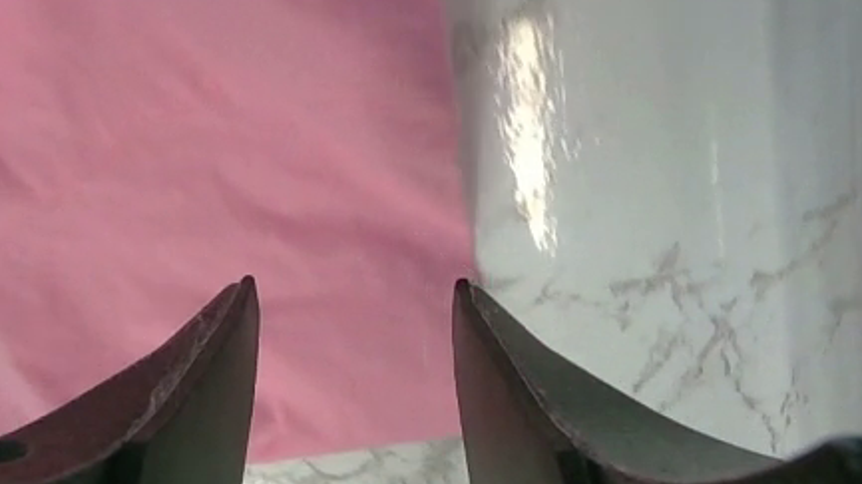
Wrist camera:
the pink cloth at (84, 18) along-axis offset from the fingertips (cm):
9.9
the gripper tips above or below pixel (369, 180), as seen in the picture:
below
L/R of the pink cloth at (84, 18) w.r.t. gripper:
left
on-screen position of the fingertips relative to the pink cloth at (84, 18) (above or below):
below
